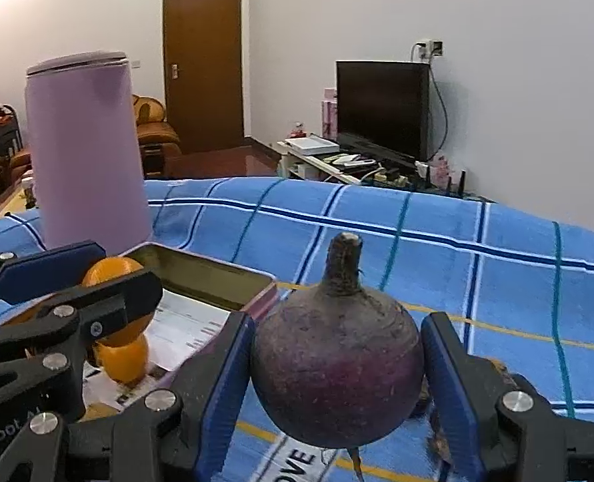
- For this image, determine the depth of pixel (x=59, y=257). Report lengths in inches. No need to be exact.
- 6 inches
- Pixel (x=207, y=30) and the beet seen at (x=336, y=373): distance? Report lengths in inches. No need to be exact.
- 179 inches
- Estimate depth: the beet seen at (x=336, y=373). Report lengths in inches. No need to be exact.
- 4 inches
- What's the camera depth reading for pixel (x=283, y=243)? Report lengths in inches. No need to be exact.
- 16 inches
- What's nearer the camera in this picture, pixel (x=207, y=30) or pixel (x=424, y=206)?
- Pixel (x=424, y=206)
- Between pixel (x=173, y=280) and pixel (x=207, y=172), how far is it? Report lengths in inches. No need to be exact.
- 135 inches
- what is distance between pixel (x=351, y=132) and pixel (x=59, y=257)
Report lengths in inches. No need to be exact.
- 86 inches
